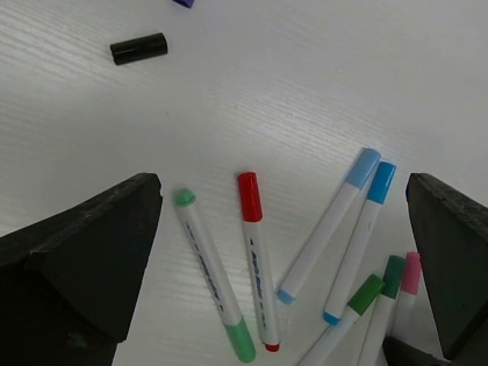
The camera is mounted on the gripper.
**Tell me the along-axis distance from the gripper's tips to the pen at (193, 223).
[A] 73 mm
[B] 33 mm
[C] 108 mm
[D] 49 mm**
[D]

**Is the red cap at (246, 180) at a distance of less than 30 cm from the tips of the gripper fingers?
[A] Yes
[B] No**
[A]

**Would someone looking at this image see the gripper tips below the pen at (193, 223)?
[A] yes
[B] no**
[B]

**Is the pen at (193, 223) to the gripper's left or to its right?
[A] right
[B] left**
[B]

